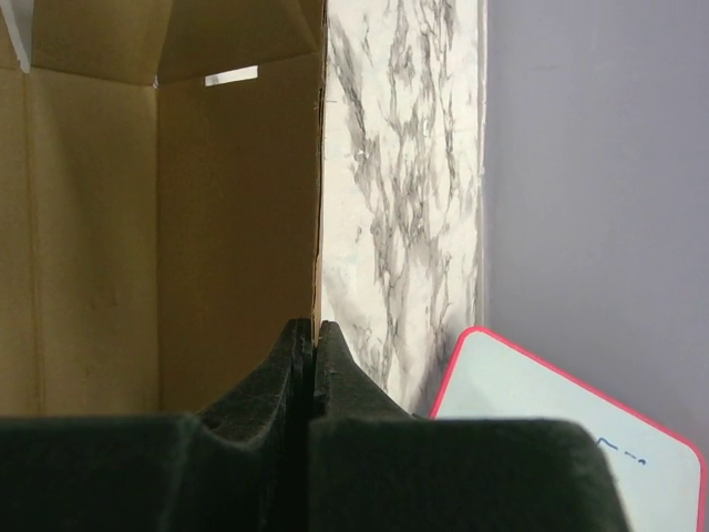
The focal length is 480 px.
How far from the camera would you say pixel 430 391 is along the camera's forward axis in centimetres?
51.8

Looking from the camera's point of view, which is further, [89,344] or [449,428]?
[89,344]

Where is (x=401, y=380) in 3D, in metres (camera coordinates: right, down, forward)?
(0.044, 0.109, 0.458)

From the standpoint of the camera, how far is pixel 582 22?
49.6 centimetres

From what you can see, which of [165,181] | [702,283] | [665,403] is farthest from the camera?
[665,403]

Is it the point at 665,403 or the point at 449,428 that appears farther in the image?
the point at 665,403

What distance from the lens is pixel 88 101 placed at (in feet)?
0.619

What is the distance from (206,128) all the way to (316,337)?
108 mm

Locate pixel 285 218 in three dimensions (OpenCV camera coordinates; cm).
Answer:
(-2.4, -1.6, 16.8)

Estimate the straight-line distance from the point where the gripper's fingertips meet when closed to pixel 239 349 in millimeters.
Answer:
53

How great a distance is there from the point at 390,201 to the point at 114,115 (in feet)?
0.798

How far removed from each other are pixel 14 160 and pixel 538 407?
493 millimetres

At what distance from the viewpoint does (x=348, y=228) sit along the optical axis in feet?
1.173

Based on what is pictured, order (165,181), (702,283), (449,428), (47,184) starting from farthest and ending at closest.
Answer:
1. (702,283)
2. (165,181)
3. (47,184)
4. (449,428)

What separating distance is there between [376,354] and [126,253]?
25.1 cm

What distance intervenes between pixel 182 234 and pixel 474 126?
415 millimetres

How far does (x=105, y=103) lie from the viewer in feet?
0.636

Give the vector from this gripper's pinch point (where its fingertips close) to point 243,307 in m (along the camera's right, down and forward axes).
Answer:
(-0.031, -0.004, 0.035)

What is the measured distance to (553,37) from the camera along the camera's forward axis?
0.514 metres

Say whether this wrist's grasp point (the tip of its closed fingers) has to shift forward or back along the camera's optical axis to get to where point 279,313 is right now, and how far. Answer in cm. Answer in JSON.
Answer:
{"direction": "forward", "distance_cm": 2.4}

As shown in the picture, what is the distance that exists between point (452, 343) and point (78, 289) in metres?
0.434

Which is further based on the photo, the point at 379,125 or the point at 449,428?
the point at 379,125

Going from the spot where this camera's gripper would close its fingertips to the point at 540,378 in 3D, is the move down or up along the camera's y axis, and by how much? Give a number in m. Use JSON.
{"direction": "down", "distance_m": 0.100}

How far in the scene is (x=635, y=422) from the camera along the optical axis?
52.4 centimetres

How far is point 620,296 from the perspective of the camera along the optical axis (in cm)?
54.8

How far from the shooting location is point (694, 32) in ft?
1.469

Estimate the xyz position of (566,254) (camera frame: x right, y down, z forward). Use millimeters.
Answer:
(247, -13, 570)
